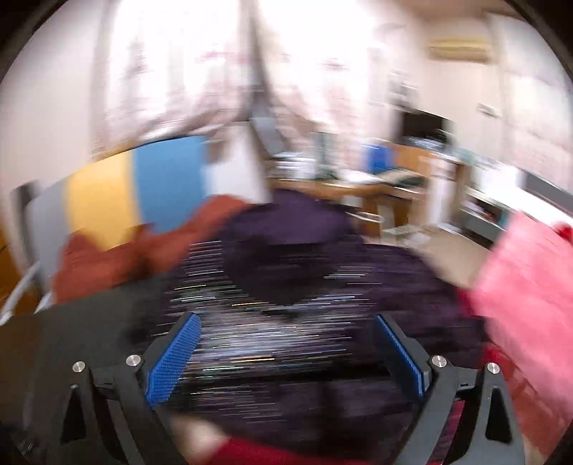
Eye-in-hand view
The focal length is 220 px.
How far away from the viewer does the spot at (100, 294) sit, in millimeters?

The spot at (100, 294) sits about 428 millimeters away.

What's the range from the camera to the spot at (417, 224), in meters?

Roughly 1.551 meters from the viewpoint.

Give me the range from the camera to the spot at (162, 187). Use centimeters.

Approximately 87.2 centimeters.

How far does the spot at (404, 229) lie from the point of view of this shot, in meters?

The depth is 1.564 meters.

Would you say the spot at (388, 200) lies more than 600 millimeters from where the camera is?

yes

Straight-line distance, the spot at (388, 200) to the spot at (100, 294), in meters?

Close to 1.620 meters.

